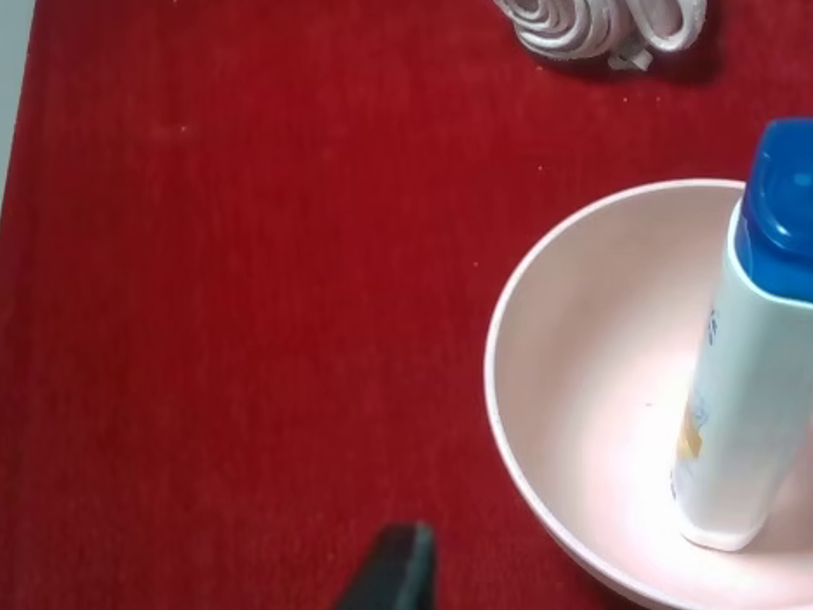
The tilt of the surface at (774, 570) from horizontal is 38 deg.
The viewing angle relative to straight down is 32 deg.
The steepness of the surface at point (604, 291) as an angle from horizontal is 59 deg.
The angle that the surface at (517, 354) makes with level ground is 69 deg.
